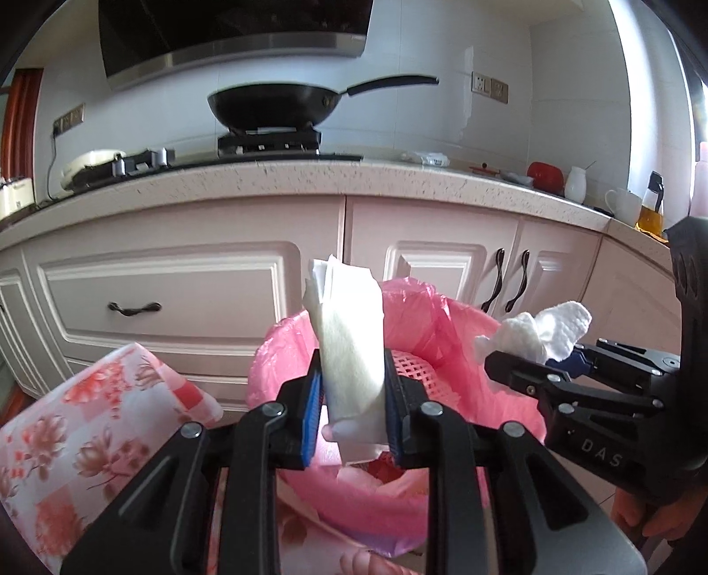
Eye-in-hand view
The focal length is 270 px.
**Work out whether the surface at 332,416 or the surface at 152,345 is the more distant one.**
surface at 152,345

**From the camera, how far is the surface at 335,206 in millimeters? Number only.**
338

**Tell me the distance from the viewpoint to the surface at 317,200. Use millimeters. Number only.**
328

**Tell me the distance from the camera to the surface at 373,304. Use millimeters. Number only.**
125

**Which is farther away in this picture, the surface at 212,190 or the surface at 289,399?**
surface at 212,190

